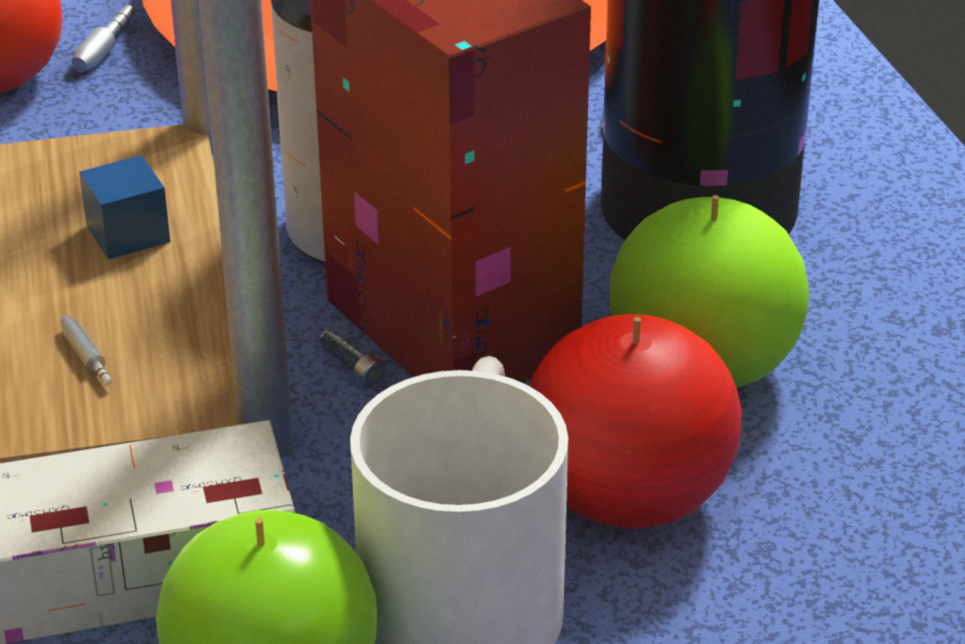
which of the bolt at column 354, row 359 and the surface at column 898, row 65 does the camera see from farther away
Reply in plain English. Probably the surface at column 898, row 65.
the camera and the box at column 454, row 175 more than 100 centimetres apart? (yes/no) no
How far away from the viewer does the surface at column 56, row 262 sit, in centimeters? Reply in plain English. Looks like 94.4 centimetres.
At what distance from the camera does the block at column 125, row 207 appear, in centimeters? Reply in plain English. Its depth is about 93.5 centimetres.
Of the two, the surface at column 571, row 447 and the surface at column 821, row 75, which one is farther back? Reply in plain English. the surface at column 821, row 75
what's the real distance the block at column 125, row 207 to the plug at column 84, row 348
Give it in centimeters. Reply in plain English. That's roughly 7.8 centimetres.
